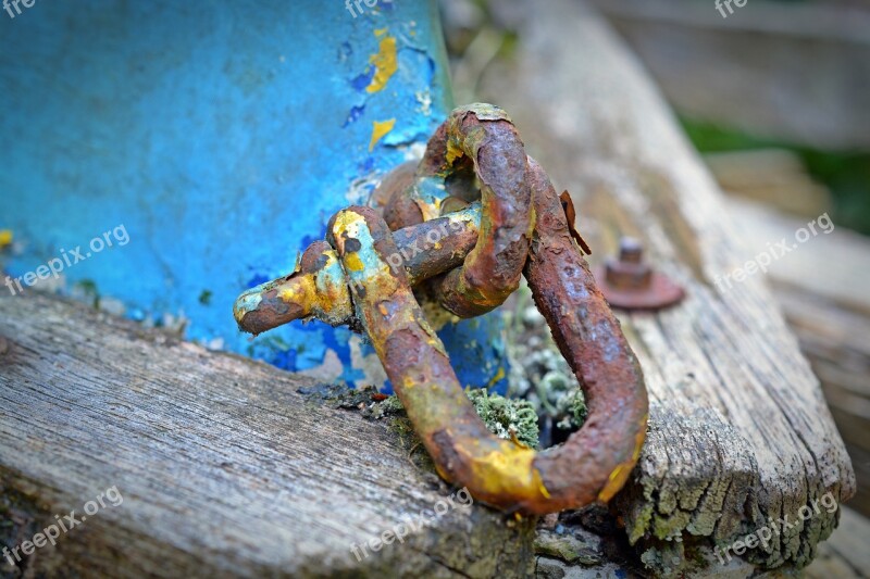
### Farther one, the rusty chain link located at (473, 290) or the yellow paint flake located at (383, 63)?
the yellow paint flake

